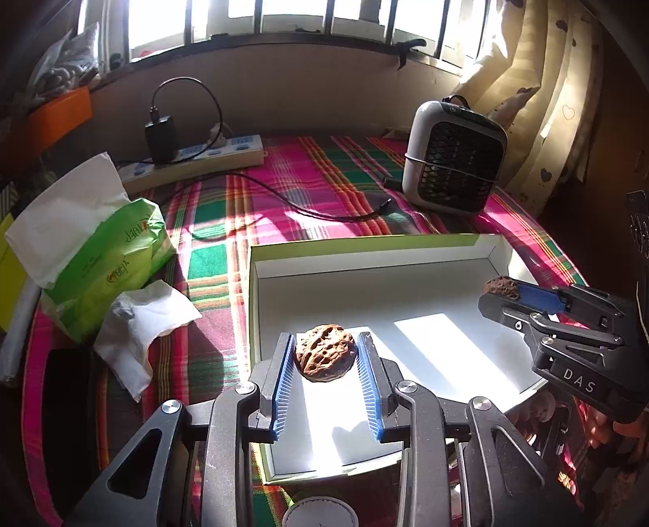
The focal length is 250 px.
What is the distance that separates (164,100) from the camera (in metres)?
0.319

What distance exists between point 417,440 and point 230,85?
21.49 inches

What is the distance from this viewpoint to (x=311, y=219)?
246 millimetres

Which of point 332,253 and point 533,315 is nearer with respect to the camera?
point 533,315

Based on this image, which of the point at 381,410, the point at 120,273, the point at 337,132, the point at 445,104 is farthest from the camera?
the point at 337,132

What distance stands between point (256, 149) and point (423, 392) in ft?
1.144

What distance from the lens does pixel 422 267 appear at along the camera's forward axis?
0.700 ft

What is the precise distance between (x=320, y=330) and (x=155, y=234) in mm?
160

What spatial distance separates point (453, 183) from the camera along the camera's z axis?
0.242 meters

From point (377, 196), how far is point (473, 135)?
0.139m

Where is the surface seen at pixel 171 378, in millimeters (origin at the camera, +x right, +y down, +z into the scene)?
(-102, 69, 135)

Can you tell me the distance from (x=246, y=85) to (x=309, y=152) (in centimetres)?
20.8

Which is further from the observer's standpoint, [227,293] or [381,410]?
[227,293]

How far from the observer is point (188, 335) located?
0.158 meters

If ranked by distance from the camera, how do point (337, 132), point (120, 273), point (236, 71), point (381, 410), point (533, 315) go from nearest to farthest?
point (381, 410)
point (533, 315)
point (120, 273)
point (236, 71)
point (337, 132)

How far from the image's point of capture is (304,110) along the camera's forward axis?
0.432m

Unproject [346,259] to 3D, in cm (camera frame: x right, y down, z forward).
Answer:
(1.7, -1.3, 19.3)

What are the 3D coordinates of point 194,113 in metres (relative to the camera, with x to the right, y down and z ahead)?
(-0.253, -0.318, 0.364)

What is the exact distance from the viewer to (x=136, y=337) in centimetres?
12.7

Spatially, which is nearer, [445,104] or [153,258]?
[153,258]

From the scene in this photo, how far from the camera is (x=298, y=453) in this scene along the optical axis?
4.49 inches

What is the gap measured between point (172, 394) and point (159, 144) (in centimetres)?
32.7

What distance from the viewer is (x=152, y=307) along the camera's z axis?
0.472 feet
